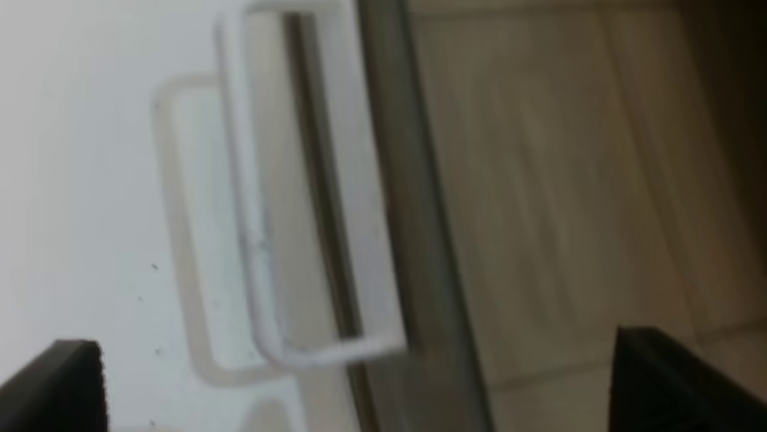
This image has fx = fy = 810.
In the end effector frame, what up/down move lines me up with the handle, in centimeters? Just the number. Count down as positive. -3.0
How far to the side of the end effector does the handle lie, in centimeters? Just the number. Count right as positive. -0.4
Along the line the hand is pointing, how far ahead of the fingertips does the handle lie, in centimeters? Just the number. 13.0
